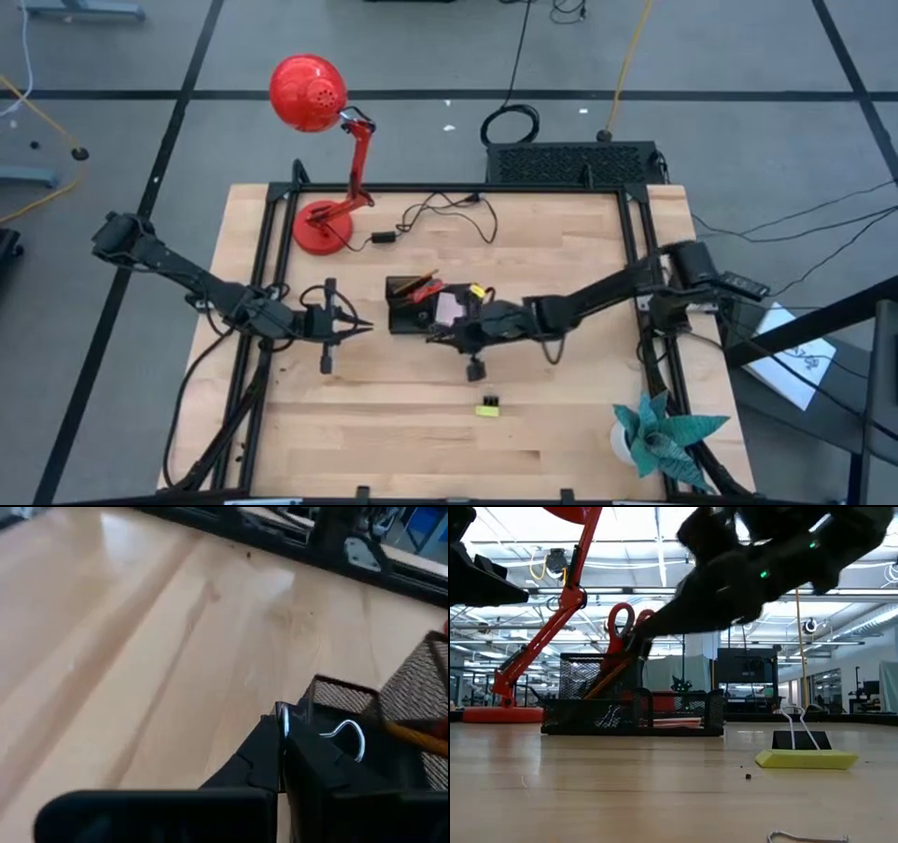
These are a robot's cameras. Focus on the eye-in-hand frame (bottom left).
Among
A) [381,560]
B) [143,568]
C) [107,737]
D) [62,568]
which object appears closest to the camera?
[107,737]

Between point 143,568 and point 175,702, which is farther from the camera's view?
point 143,568

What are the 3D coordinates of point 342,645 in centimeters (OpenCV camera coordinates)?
(12.8, -3.2, 31.8)

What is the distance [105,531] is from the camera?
38.0 cm

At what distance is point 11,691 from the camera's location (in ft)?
0.707

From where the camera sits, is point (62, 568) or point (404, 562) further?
point (404, 562)

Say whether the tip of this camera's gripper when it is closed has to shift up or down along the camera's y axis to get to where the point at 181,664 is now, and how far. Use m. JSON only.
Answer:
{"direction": "up", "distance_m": 0.028}

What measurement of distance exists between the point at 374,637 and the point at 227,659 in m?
0.189

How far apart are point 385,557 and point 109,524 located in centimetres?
37.7

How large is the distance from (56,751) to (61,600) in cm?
15.3

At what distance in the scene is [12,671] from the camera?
226 millimetres

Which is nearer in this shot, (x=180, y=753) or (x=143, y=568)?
(x=180, y=753)

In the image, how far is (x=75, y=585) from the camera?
0.302 m

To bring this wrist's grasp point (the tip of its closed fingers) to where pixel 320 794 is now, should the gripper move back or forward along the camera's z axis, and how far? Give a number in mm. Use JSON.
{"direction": "back", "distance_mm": 49}

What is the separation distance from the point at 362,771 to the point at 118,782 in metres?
0.162

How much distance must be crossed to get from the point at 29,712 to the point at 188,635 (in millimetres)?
136

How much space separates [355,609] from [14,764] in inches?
14.66

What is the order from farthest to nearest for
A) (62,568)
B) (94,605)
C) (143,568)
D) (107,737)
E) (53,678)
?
(143,568)
(62,568)
(94,605)
(53,678)
(107,737)

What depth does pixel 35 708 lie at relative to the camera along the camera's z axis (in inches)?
8.27

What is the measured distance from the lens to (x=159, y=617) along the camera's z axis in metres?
0.293

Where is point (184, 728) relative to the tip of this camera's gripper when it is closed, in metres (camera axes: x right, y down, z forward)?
(-0.047, 0.019, 0.111)

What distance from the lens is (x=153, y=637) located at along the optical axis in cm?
27.5

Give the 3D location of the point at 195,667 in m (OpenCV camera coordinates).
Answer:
(-0.023, -0.006, 0.259)

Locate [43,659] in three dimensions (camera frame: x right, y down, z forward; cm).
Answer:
(-13.5, -1.2, 23.8)

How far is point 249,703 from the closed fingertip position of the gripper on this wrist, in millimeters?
136

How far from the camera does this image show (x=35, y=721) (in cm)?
20.4

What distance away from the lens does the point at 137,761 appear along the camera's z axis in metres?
0.198
